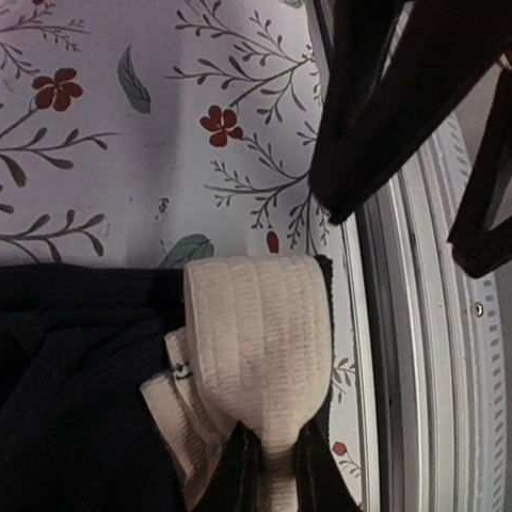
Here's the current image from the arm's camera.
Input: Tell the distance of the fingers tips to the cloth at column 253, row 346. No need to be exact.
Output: My estimate: 3 cm.
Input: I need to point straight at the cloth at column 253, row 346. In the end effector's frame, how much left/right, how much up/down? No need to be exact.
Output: The gripper should go 1 cm left and 3 cm up.
